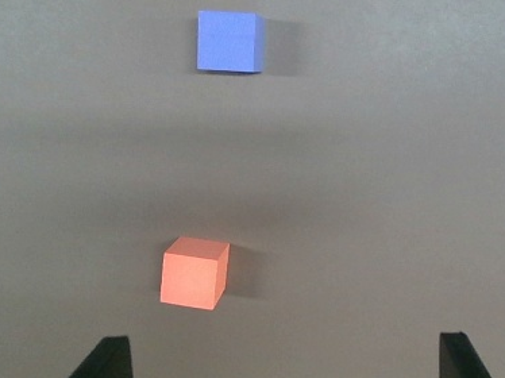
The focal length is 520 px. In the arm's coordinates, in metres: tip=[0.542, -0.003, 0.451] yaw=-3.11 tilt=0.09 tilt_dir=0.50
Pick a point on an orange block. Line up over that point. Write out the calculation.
Orange block: at (193, 273)
Going straight down, the gripper lands at: (337, 144)
Error right in the image ≈ -0.159 m
Error up in the image ≈ -0.136 m
Image right, in the arm's axes = (cos(yaw), sin(yaw)) = (cos(-3.11), sin(-3.11)) = (-1.000, -0.032)
Image up, in the arm's axes = (-sin(yaw), cos(yaw)) = (0.032, -1.000)
Move = error right * image right + error up * image up = -0.159 * (-1.000, -0.032) + (-0.136) * (0.032, -1.000) = (0.155, 0.141) m
Target = tip + move = (0.542, -0.003) + (0.155, 0.141) = (0.697, 0.138) m
Distance to move = sqrt(0.155^2 + 0.141^2) = 0.210 m
Lined up before the move (within 0.02 m)? 0.210 >= 0.02, so no
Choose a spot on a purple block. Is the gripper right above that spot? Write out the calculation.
Purple block: at (226, 39)
Going straight down, the gripper lands at: (337, 144)
Error right in the image ≈ -0.110 m
Error up in the image ≈ 0.118 m
Image right, in the arm's axes = (cos(yaw), sin(yaw)) = (cos(-3.11), sin(-3.11)) = (-1.000, -0.032)
Image up, in the arm's axes = (-sin(yaw), cos(yaw)) = (0.032, -1.000)
Move = error right * image right + error up * image up = -0.110 * (-1.000, -0.032) + 0.118 * (0.032, -1.000) = (0.114, -0.114) m
Target = tip + move = (0.542, -0.003) + (0.114, -0.114) = (0.656, -0.117) m
Distance to move = sqrt(0.114^2 + (-0.114)^2) = 0.161 m
Lined up (within 0.02 m)? 0.161 >= 0.02, so no
